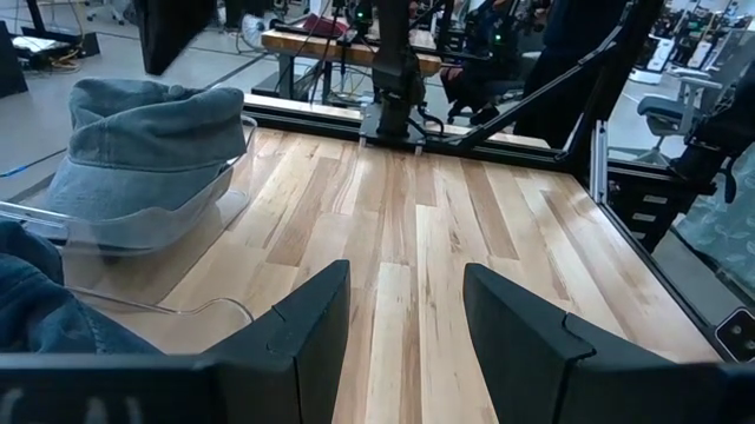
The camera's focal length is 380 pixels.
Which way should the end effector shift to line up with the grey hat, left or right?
Left
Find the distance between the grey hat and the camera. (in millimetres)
369 millimetres
